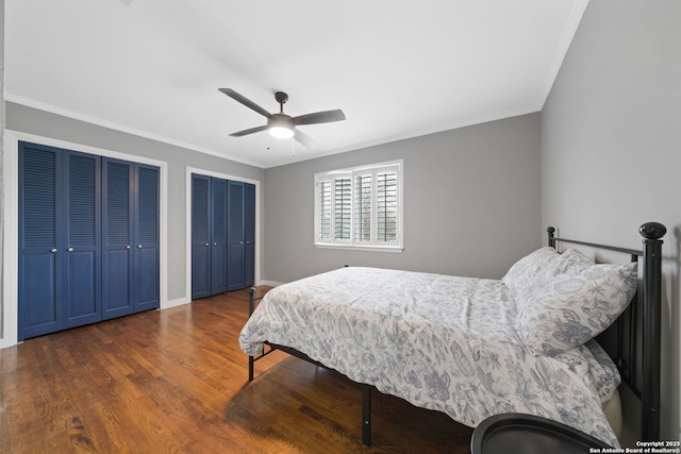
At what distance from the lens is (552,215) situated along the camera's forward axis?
2.65 m

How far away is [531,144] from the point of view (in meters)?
3.10

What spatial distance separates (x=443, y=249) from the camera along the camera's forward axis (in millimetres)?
3635

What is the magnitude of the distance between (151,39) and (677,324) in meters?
3.29

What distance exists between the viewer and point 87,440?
66.9 inches

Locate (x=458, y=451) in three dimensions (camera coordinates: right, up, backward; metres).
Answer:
(0.68, -1.29, -1.64)

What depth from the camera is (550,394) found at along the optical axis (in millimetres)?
1241

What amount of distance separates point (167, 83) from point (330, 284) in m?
2.36

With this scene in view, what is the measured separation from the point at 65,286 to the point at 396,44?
4170 mm

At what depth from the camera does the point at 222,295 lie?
4820 mm

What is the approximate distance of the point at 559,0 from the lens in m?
1.75

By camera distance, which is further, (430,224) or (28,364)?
(430,224)

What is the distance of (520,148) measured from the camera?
3146 mm

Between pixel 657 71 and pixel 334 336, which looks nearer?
pixel 657 71

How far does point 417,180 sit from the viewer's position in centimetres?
382

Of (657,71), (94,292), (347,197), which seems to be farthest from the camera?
(347,197)

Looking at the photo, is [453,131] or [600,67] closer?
[600,67]

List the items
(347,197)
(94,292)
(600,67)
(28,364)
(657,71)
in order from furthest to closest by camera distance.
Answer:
(347,197) > (94,292) > (28,364) > (600,67) > (657,71)

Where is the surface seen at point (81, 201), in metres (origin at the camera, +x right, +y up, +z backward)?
(-3.00, 0.30, -3.31)

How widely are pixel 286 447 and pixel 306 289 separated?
98cm

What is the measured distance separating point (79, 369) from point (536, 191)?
15.3ft

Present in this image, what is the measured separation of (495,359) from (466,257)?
2.26 meters

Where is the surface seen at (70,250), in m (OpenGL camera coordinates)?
(-3.04, -0.26, -3.22)
